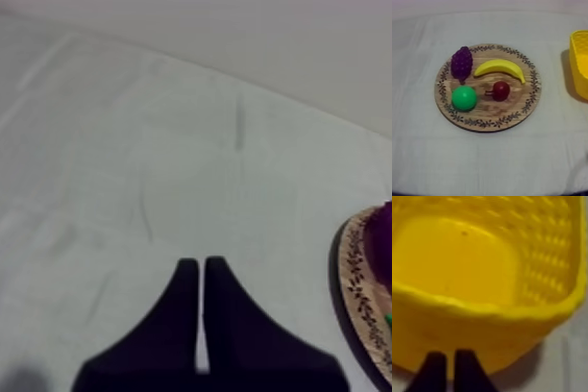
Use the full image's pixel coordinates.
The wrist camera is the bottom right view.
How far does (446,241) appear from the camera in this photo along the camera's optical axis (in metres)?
0.387

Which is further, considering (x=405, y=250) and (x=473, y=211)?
(x=473, y=211)

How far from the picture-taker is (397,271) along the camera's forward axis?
343 mm

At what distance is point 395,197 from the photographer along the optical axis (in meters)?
0.351

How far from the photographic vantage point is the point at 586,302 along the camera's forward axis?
393 millimetres

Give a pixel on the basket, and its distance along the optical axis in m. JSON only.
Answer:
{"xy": [459, 250], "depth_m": 0.385}

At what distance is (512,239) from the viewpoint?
0.400 meters

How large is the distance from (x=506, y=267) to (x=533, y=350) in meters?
0.095

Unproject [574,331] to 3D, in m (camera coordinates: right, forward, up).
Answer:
(0.079, 0.361, -0.035)

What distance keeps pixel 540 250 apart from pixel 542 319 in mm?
157

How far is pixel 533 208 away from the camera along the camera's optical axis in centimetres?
38.0

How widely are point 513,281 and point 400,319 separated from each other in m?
0.170

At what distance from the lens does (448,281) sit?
1.159 ft

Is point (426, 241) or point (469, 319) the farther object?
point (426, 241)

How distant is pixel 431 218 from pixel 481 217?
52 millimetres

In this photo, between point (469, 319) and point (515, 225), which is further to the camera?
point (515, 225)

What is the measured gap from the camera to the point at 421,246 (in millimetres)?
374

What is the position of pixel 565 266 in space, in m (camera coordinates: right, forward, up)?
(0.061, 0.314, 0.022)
